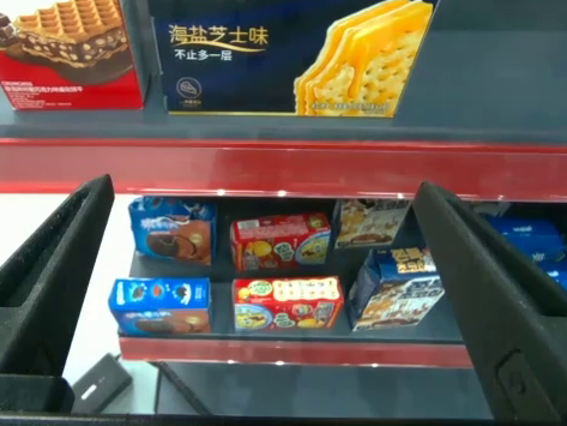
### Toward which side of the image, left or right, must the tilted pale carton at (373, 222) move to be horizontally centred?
left

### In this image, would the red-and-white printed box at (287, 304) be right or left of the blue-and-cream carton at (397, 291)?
left

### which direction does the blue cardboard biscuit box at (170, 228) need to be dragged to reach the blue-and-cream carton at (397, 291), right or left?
right

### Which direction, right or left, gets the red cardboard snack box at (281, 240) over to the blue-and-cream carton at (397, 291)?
right

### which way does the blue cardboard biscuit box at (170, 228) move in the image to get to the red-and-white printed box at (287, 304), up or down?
down

